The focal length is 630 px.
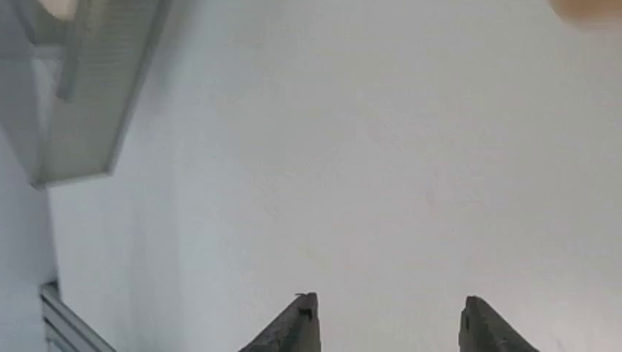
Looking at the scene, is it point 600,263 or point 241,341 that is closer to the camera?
point 600,263

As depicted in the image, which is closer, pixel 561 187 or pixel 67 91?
pixel 561 187

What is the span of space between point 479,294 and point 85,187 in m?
0.47

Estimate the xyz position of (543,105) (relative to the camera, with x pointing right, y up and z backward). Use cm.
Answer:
(9.0, 2.7, -23.7)

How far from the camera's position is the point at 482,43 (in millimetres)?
256

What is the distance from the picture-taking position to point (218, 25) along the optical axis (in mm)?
409

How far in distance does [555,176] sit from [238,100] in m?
0.22

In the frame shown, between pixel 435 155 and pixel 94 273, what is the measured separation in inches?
18.82

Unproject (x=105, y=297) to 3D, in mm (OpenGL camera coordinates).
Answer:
(-199, -121, -643)

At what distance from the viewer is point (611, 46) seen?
0.21m

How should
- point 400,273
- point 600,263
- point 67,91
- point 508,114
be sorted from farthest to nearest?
point 67,91, point 400,273, point 508,114, point 600,263

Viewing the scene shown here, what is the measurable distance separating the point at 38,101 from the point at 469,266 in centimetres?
29.5

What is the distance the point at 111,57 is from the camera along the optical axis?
1.364 feet

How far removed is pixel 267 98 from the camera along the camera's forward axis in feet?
1.25

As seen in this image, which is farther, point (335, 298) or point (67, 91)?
point (67, 91)

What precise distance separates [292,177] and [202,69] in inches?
4.30

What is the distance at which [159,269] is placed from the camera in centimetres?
53.5

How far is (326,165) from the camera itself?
346 mm

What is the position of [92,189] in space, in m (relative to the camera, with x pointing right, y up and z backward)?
(-0.201, -0.014, -0.621)

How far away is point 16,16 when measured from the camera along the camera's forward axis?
0.46m

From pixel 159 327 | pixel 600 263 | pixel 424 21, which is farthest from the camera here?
pixel 159 327

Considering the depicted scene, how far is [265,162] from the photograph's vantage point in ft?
1.28

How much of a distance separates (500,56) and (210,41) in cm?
21.9
